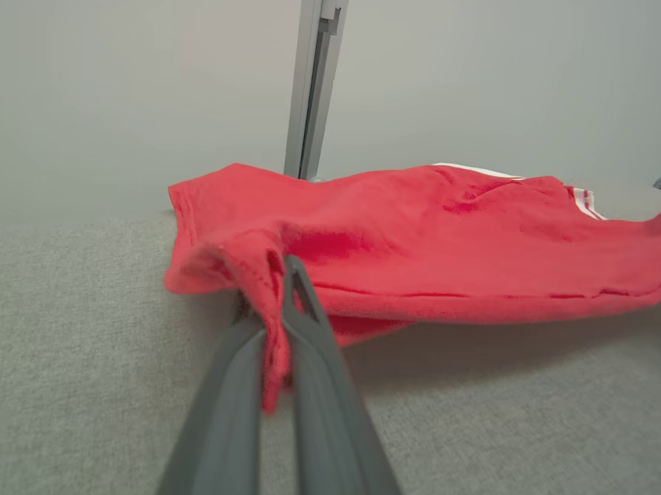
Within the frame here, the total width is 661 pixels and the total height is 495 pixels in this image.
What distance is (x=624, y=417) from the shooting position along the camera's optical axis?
0.188 metres

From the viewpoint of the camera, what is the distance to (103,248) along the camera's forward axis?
0.764 ft

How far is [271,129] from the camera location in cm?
56.1

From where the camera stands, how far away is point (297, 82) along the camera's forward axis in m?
0.535

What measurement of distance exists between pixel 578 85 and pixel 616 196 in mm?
402

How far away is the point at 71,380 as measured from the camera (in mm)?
149

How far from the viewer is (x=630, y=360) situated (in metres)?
0.220

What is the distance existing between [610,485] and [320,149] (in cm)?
54.7

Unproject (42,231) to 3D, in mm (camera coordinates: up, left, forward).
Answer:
(12, 210, 241)

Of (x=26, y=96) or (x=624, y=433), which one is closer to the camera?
(x=624, y=433)

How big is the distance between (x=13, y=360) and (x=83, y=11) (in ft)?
1.396

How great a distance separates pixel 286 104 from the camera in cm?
54.6

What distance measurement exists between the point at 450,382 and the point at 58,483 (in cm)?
17.0

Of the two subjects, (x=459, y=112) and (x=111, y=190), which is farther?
(x=459, y=112)

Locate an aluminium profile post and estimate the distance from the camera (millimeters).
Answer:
(317, 74), 545 millimeters

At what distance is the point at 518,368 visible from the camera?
0.657 feet

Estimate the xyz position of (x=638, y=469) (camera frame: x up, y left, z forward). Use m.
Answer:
(-0.096, -0.133, 0.167)

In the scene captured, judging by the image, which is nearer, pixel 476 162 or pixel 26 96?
pixel 26 96
